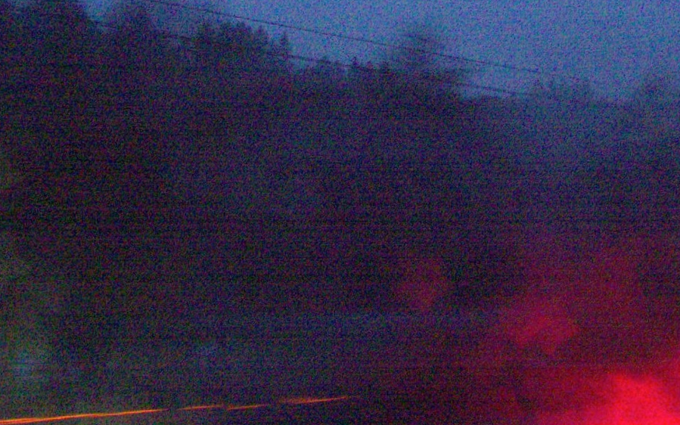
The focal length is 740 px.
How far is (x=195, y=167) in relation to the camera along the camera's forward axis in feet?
121

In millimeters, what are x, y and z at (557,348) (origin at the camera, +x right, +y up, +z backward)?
(950, -572, -3150)

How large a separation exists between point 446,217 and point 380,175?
284 centimetres

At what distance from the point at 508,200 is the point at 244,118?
14.1 metres

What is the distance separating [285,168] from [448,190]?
14583 millimetres

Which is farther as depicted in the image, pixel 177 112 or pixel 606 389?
pixel 177 112

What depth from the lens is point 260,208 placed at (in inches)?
1581

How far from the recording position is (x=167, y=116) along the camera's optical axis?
109ft

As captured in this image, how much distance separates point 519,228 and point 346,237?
7.81 m

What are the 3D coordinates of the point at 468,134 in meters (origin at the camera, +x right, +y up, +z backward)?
(4.60, 2.66, -26.49)

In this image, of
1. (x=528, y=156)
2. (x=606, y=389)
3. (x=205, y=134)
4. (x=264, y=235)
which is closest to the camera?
(x=606, y=389)

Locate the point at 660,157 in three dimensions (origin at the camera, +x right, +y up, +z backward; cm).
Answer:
(2466, 410, -5567)

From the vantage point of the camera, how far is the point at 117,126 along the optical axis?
30.6 m

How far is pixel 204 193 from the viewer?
37730 millimetres

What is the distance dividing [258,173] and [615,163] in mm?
30879

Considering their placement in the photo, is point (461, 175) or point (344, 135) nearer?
point (461, 175)

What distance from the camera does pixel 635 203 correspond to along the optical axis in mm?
39649

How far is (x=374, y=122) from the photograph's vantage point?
92.5ft

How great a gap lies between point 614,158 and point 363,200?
3248 centimetres

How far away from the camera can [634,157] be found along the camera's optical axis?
175 feet

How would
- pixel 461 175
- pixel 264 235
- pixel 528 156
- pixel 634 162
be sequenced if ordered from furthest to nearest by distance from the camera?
pixel 528 156 → pixel 634 162 → pixel 264 235 → pixel 461 175

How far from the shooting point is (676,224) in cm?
3966
